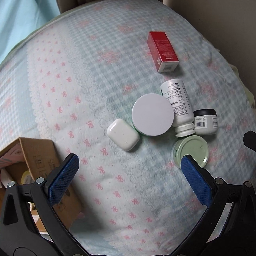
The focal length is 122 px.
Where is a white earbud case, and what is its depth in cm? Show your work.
Position in the image: (123, 134)
Opposite edges: (111, 124), (135, 145)
Apparent size = √((135 - 111)² + (145 - 124)²) = 32 px
Real size ≈ 5.9 cm
Depth = focal length · real size / apparent size = 122 · 5.9 / 32 = 22.5 cm
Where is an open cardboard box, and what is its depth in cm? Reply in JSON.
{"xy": [32, 157], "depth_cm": 14.0}
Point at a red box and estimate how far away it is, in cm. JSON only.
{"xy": [162, 51], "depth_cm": 22.7}
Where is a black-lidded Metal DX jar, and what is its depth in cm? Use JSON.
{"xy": [205, 122], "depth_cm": 19.4}
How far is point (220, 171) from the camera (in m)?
0.21
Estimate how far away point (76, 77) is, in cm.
25.3
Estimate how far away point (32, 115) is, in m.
0.24
